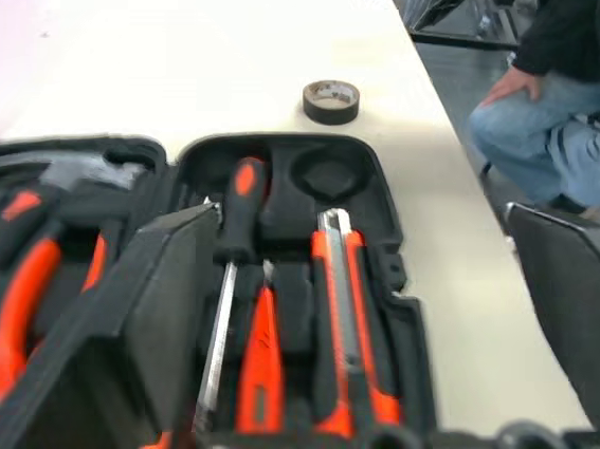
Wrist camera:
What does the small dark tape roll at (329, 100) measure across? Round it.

0.05 m

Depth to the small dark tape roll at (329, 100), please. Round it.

0.39 m

